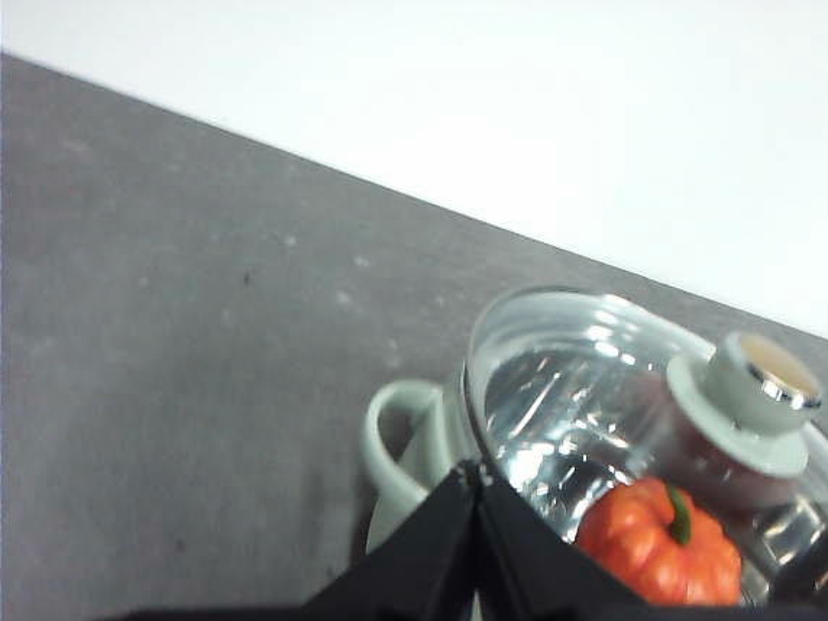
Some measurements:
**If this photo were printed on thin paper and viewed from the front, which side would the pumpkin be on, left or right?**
Right.

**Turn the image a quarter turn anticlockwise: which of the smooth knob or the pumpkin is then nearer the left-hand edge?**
The smooth knob.

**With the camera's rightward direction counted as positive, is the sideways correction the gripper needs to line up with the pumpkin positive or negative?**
Positive.

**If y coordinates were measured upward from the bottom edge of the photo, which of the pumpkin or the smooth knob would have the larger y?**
The smooth knob.

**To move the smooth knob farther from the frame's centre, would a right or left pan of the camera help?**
Left.

